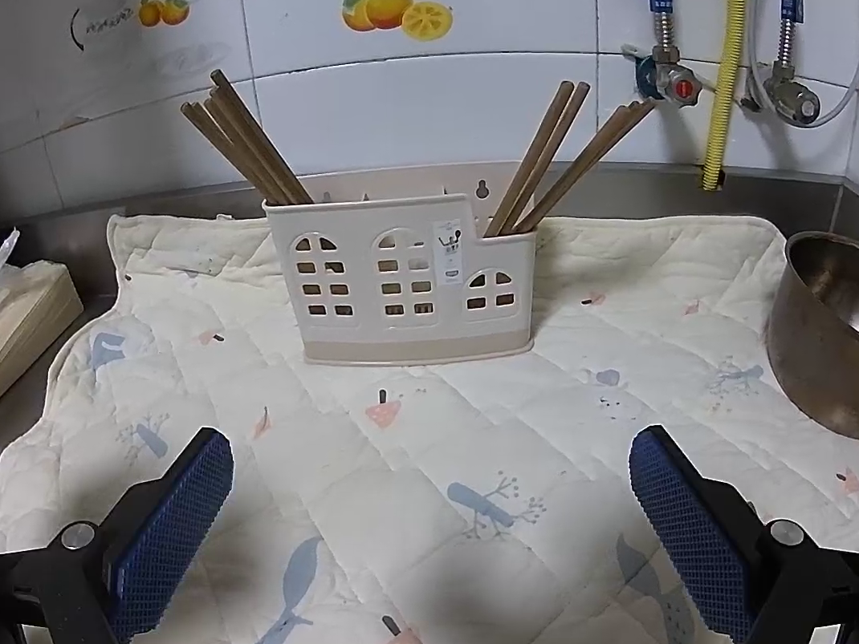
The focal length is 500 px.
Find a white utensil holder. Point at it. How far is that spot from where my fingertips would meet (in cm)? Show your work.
Where the fingertips would meet: at (431, 429), depth ≈ 12.9 cm
White utensil holder: at (395, 274), depth ≈ 35.6 cm
Forward = object depth − fingertip depth = 35.6 − 12.9 = 22.7 cm
Right of the fingertips ≈ -2.4 cm
Down from the fingertips ≈ -5.0 cm
Straight-line distance = √(forward² + right² + down²) = √(22.7² + (-2.4)² + (-5.0)²) = 23.4 cm
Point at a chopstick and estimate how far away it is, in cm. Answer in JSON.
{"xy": [622, 119], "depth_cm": 26.3}
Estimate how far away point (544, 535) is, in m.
0.254
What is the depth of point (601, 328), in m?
0.415
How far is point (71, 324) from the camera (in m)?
0.508
